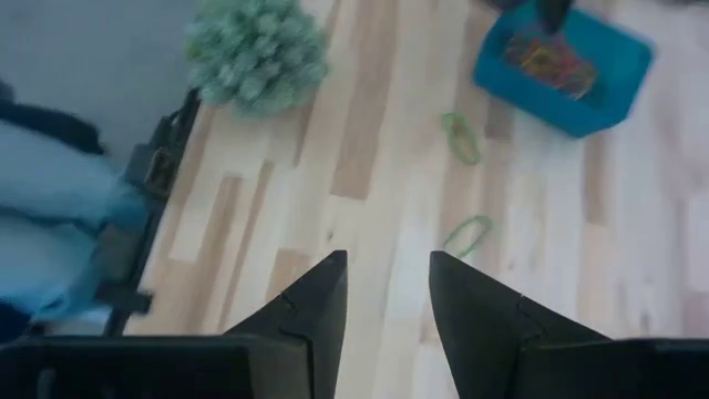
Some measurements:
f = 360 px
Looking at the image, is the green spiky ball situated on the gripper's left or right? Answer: left
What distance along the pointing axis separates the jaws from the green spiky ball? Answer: 271 mm
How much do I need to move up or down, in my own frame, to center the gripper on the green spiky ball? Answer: 81 mm up
